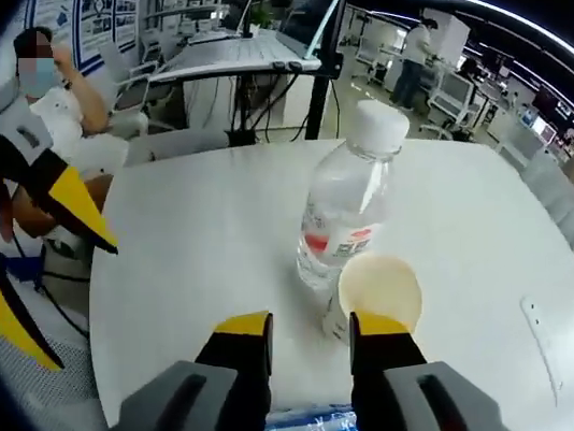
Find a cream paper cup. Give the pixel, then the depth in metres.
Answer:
(378, 290), 0.148 metres

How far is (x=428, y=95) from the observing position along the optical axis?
2403 mm

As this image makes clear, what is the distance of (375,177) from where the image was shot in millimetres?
127

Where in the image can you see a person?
(53,104)

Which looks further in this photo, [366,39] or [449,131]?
[366,39]

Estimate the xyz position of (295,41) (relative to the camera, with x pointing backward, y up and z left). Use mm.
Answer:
(-322, 314, -8)

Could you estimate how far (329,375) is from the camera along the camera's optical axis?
0.17 metres

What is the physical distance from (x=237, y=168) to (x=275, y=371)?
277 millimetres

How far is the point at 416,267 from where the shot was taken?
248 mm

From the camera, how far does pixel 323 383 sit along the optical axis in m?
0.16

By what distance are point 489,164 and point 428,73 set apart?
9.519 ft

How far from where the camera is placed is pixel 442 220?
30.7 centimetres

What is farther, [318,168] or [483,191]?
[483,191]

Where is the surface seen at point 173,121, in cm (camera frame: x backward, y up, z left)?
(-172.7, 82.4, 102.9)

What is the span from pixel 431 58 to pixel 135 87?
3625 mm

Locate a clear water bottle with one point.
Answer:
(352, 212)

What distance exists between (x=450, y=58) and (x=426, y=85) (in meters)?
0.74

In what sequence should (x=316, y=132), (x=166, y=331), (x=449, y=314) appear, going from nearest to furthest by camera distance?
1. (x=166, y=331)
2. (x=449, y=314)
3. (x=316, y=132)

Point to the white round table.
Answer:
(187, 250)

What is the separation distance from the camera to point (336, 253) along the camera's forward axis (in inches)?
6.53

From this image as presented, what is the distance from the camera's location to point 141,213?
0.26 m
